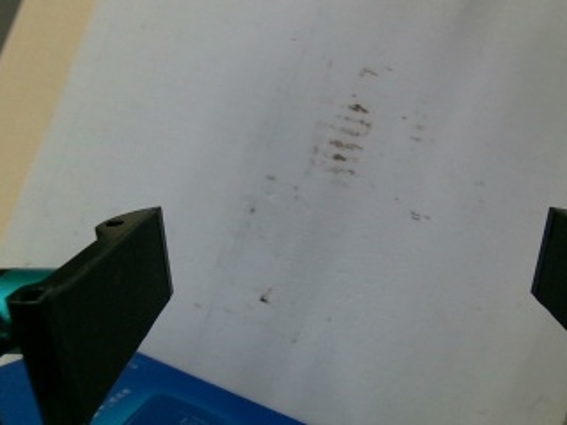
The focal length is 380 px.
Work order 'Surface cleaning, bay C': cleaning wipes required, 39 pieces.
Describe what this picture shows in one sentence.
A pale, flat surface with scattered dark brown marks is seen between two black gripper fingers, with a blue object at the bottom and a teal item at the left edge.
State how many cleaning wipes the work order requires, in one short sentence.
The work order requires 39 cleaning wipes.
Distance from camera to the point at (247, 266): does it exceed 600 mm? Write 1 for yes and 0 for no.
0
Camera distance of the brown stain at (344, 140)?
321 mm.
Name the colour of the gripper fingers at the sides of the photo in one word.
Black
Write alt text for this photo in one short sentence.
A gripper's view of a whitish surface dotted with brown smudges.
